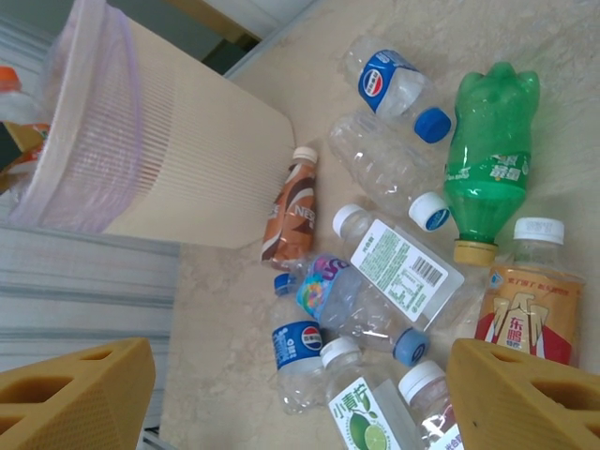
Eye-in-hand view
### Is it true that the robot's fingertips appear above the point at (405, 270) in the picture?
No.

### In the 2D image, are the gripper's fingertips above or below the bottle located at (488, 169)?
Below.

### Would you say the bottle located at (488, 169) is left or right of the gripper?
Right.

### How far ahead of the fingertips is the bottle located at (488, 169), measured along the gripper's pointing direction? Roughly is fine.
About 20 centimetres.

